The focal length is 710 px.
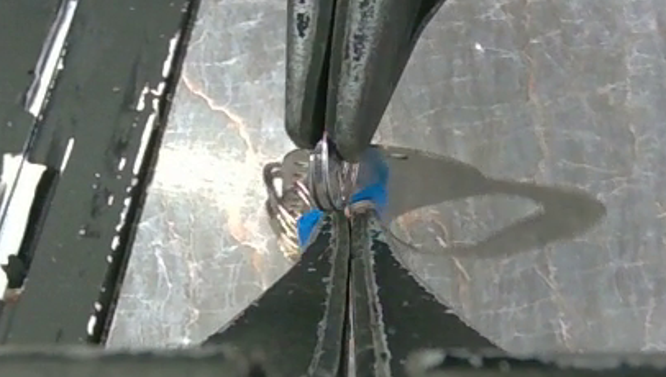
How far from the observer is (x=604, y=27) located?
39.6 cm

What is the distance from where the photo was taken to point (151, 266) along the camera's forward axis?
1.186 ft

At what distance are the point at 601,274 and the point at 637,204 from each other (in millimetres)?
44

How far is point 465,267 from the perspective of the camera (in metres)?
0.360

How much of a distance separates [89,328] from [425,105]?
8.08 inches

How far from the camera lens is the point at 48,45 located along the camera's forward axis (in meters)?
0.390

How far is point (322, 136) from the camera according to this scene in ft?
0.401

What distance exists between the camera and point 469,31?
1.297 feet

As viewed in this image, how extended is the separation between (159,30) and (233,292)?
15.2 centimetres

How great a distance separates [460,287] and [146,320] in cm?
15.5

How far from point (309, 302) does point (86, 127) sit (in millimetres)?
316

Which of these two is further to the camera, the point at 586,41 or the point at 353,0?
the point at 586,41

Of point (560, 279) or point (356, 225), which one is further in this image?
point (560, 279)

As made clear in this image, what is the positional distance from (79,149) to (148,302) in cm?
8.9

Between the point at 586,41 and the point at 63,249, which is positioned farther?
the point at 586,41

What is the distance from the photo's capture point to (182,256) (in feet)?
1.190

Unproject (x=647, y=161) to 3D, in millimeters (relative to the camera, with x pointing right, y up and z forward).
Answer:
(169, 15, 374)

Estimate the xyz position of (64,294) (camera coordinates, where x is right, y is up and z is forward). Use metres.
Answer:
(-0.132, -0.052, 0.357)

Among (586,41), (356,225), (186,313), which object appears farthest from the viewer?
(586,41)

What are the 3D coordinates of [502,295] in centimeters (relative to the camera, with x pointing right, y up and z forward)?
(8.5, -5.4, 35.6)

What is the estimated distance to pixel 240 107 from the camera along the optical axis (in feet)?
1.259

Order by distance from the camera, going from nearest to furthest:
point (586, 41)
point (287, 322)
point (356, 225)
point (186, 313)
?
point (287, 322) → point (356, 225) → point (186, 313) → point (586, 41)

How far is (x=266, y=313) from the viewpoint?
0.092m
